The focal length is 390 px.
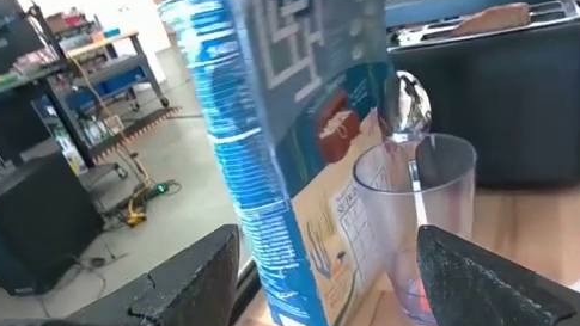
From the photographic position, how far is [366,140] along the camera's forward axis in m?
0.348

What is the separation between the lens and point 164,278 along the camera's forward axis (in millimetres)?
71

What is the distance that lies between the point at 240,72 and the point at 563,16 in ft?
1.120

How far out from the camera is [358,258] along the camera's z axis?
33.6cm

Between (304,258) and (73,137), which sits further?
(73,137)

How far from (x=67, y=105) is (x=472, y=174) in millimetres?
3576

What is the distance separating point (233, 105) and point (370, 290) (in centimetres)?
23.7

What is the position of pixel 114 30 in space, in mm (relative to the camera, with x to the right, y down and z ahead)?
(-2015, -1521, 4475)

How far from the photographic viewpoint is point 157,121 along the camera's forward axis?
14.236ft

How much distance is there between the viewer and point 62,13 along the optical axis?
173.38 inches

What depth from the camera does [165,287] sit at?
68 mm

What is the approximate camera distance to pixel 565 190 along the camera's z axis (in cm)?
41.7

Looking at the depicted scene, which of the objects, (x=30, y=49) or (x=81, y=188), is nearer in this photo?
(x=81, y=188)

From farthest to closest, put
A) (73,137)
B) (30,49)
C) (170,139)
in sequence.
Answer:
(170,139)
(73,137)
(30,49)

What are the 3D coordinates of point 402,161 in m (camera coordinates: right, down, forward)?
(0.091, -0.001, 0.313)

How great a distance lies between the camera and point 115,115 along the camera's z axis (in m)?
4.021

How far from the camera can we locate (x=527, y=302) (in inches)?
2.45

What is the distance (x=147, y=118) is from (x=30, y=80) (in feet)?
5.794

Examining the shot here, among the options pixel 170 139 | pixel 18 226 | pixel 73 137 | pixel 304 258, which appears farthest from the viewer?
pixel 170 139

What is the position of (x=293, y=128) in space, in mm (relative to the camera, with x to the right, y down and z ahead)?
(2, -23, 256)

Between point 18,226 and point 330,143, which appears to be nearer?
point 330,143

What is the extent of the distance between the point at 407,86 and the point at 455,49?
123mm

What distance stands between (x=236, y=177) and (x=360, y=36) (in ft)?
0.557
